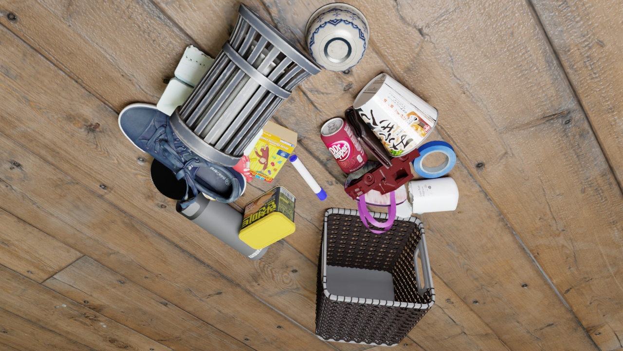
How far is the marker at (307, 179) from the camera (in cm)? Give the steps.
Opposite edges: (291, 155), (325, 199)
Physical size across the view ~ 12.8 cm
Apparent size = sqrt((325 - 291)**2 + (199 - 155)**2) = 56 px
Focal length ~ 450 px
Depth = focal length * physical size / apparent size = 450 * 12.8 / 56 = 102.9 cm
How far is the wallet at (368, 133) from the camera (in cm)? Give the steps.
Opposite edges: (345, 110), (391, 166)
Physical size across the view ~ 14.2 cm
Apparent size = sqrt((391 - 345)**2 + (166 - 110)**2) = 72 px
Depth = focal length * physical size / apparent size = 450 * 14.2 / 72 = 88.8 cm
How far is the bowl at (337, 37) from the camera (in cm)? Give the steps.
Opposite edges: (337, 2), (337, 71)
Physical size across the view ~ 12.0 cm
Apparent size = 71 - 2 = 69 px
Depth = focal length * physical size / apparent size = 450 * 12.0 / 69 = 78.3 cm
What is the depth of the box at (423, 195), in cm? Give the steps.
Opposite edges: (397, 206), (458, 196)
Physical size across the view ~ 14.3 cm
Apparent size = sqrt((458 - 397)**2 + (206 - 196)**2) = 62 px
Depth = focal length * physical size / apparent size = 450 * 14.3 / 62 = 103.8 cm
